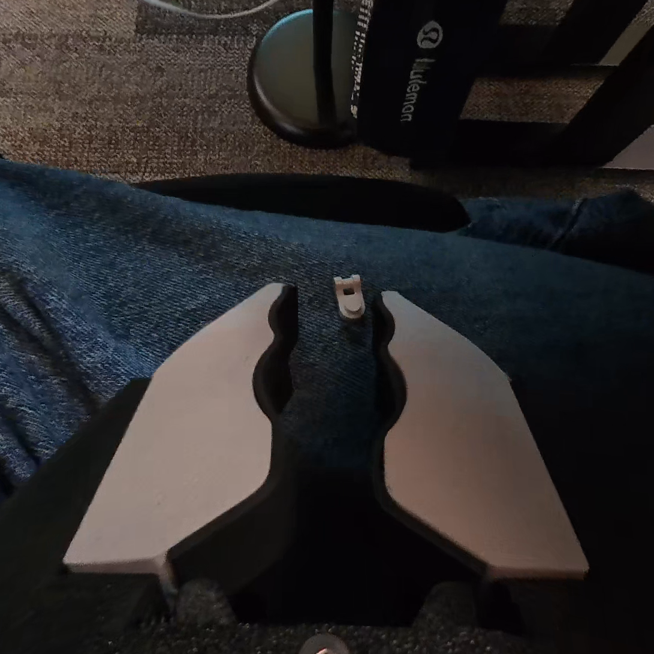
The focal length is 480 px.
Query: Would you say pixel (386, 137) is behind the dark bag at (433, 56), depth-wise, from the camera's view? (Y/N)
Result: Y
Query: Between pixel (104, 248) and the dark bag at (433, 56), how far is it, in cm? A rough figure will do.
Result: about 47 cm
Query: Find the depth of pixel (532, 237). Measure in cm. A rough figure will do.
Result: about 25 cm
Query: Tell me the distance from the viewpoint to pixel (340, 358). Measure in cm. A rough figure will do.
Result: about 15 cm
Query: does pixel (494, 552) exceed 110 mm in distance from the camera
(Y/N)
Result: N
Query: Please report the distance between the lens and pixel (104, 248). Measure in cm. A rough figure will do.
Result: about 16 cm
